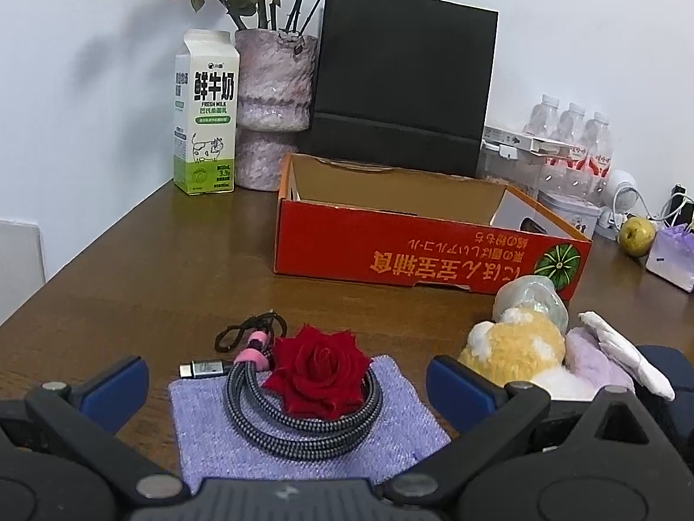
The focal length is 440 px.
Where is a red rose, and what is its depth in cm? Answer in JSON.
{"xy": [318, 375], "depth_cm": 22.2}
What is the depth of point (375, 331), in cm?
32.7
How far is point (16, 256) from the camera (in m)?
0.853
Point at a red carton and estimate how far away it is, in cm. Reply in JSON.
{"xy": [372, 224], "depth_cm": 37.1}
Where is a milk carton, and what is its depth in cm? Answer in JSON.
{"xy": [207, 64], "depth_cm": 53.6}
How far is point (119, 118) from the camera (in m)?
0.733
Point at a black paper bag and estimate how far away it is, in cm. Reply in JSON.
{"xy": [405, 66], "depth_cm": 56.6}
